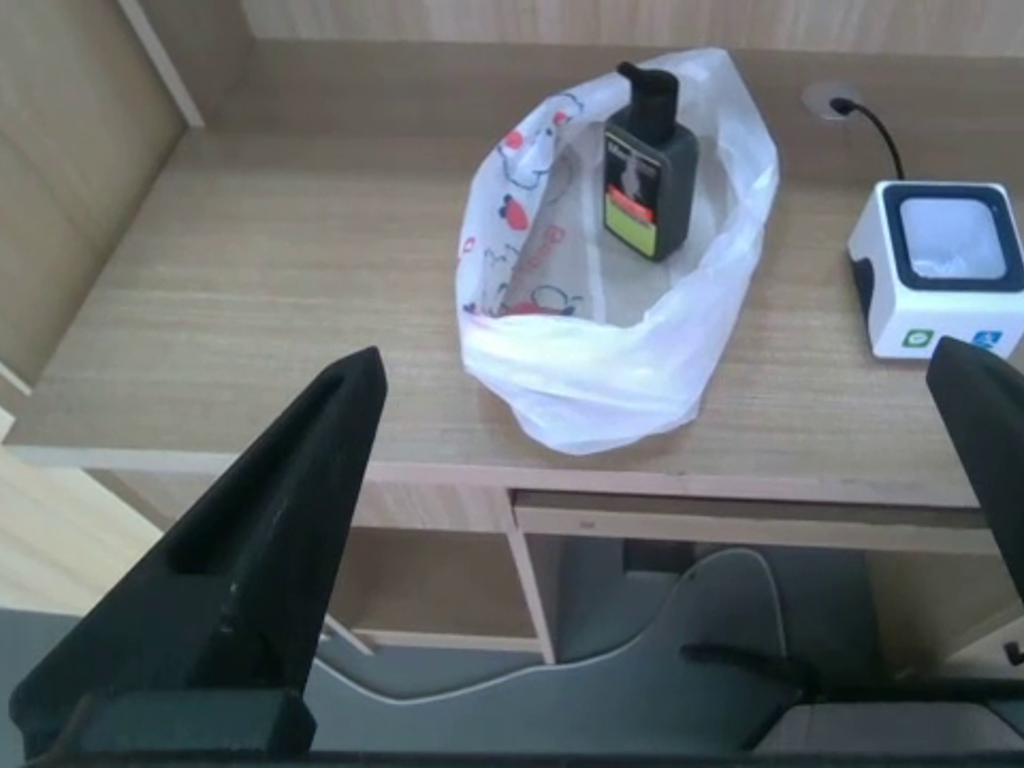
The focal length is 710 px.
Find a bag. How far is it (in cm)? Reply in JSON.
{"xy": [596, 327], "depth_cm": 38.4}
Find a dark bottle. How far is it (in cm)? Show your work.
Position in the image: (647, 146)
Opposite edges: (642, 251), (658, 71)
Size in the image = sqrt((658 - 642)^2 + (251 - 71)^2) = 181 px
Real size: about 12.9 cm
Depth = focal length * real size / size in the image = 710 * 12.9 / 181 = 50.6 cm
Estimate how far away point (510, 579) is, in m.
1.015
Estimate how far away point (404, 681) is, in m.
1.052
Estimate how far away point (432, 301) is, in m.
0.520
